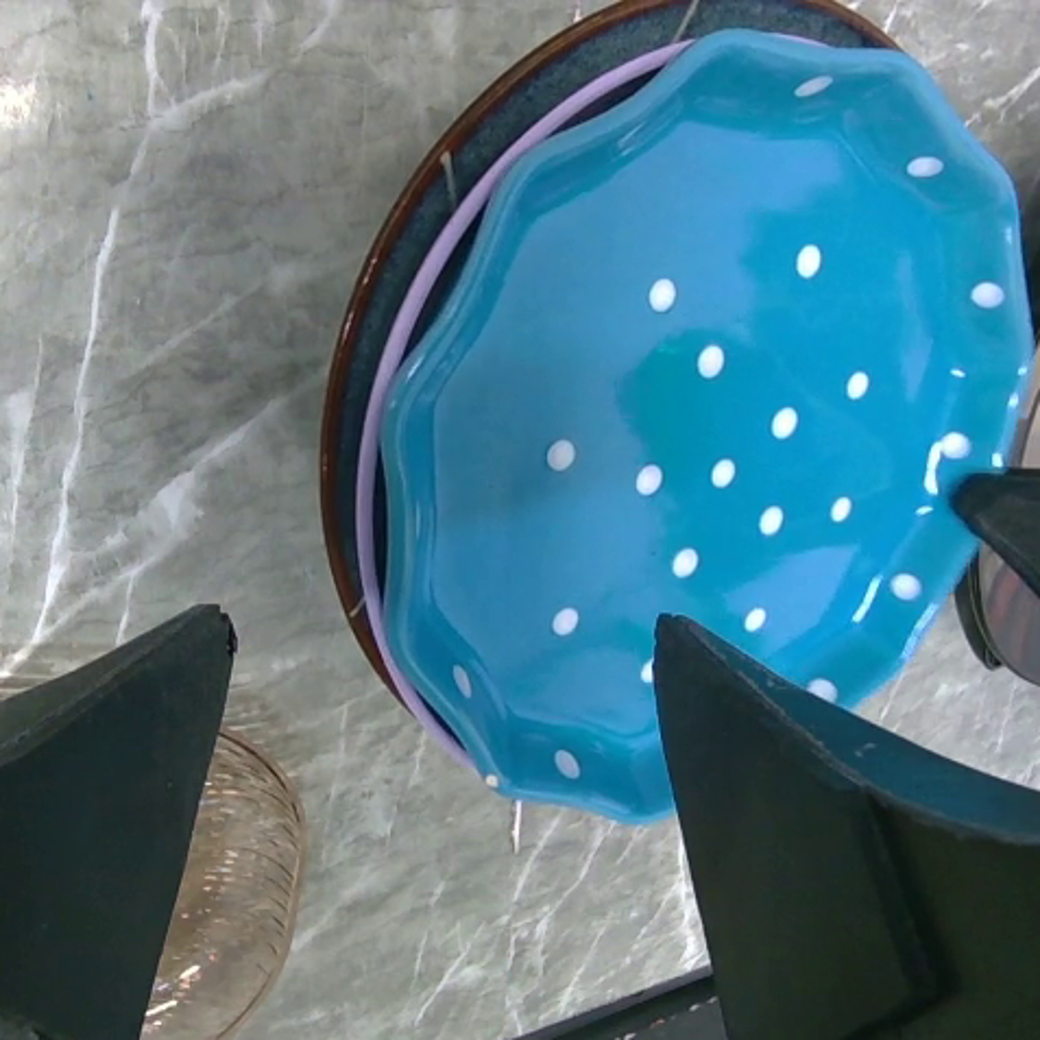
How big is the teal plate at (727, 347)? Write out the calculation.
True size ≈ 19.1 cm
Edges: (507, 795), (905, 58)
Size in pixels = √((905 - 507)² + (795 - 58)²) = 838 px
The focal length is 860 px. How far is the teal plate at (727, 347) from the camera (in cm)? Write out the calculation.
Distance from the camera = focal length × true size / size in pixels = 860 × 19.1 / 838 = 19.6 cm
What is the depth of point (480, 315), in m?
0.17
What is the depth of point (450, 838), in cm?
31.5
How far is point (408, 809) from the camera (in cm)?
30.2
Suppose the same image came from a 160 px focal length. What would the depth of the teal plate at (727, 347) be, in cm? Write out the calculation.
Distance from the camera = focal length × true size / size in pixels = 160 × 19.1 / 838 = 3.6 cm
